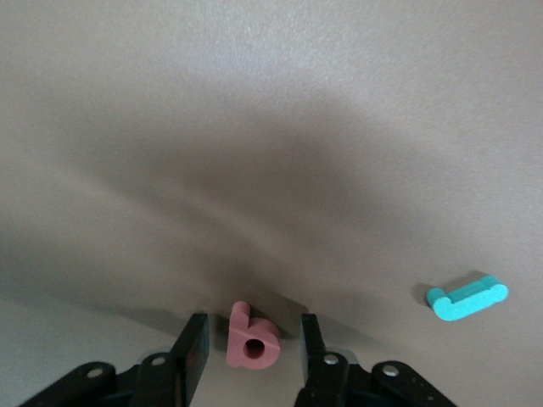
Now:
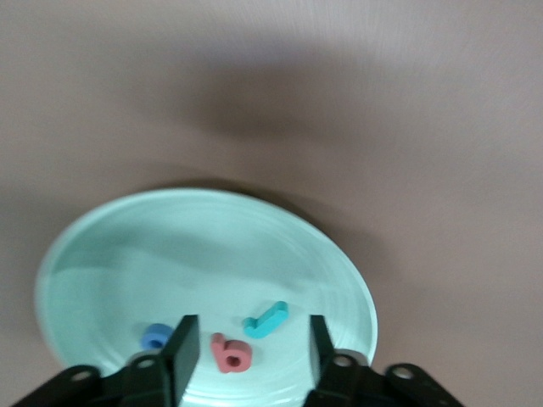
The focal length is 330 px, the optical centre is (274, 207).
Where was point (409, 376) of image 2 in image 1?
on the gripper
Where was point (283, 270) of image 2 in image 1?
out of view
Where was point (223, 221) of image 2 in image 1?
out of view
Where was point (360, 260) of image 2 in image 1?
out of view
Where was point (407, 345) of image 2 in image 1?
out of view
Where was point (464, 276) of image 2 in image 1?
out of view
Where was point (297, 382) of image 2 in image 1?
out of view
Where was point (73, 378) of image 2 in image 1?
on the gripper
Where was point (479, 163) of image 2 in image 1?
out of view
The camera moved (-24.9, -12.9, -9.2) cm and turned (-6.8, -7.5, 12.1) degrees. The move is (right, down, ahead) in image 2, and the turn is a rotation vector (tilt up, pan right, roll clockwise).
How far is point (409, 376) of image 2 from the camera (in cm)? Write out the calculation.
In image 1: it moves with the camera, so can't triangulate
Depth by eye ≈ 10.3 cm
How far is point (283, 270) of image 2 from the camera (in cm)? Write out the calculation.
In image 1: out of view, so can't triangulate
Depth by eye ≈ 19.9 cm
